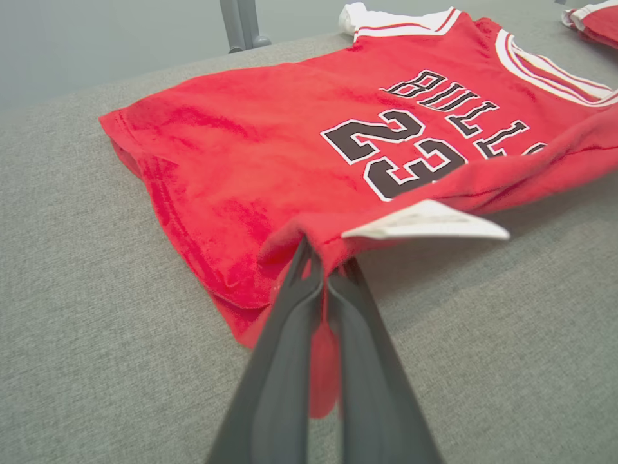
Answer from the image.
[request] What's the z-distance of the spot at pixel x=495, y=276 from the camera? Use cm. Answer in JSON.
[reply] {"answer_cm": 19.0}
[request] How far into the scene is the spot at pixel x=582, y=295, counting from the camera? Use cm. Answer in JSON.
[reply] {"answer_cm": 18.5}
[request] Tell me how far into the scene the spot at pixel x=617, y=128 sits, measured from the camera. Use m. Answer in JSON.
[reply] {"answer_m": 0.209}
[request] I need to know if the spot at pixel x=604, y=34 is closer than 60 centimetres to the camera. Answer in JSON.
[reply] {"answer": true}
